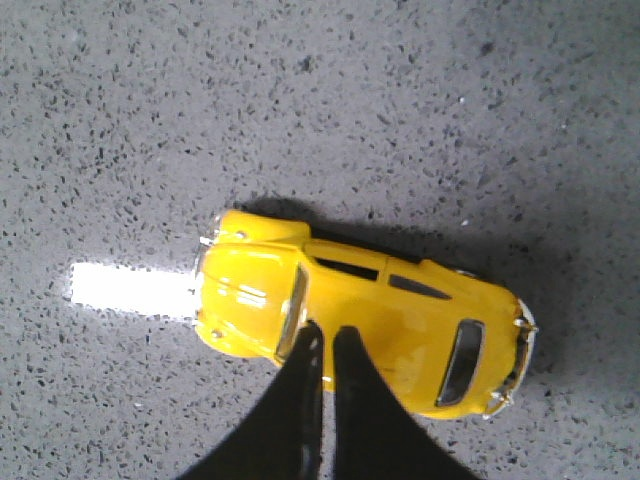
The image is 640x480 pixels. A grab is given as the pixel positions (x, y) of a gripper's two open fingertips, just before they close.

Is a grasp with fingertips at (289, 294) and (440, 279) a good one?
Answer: No

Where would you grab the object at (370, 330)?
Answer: [[348, 359], [378, 212]]

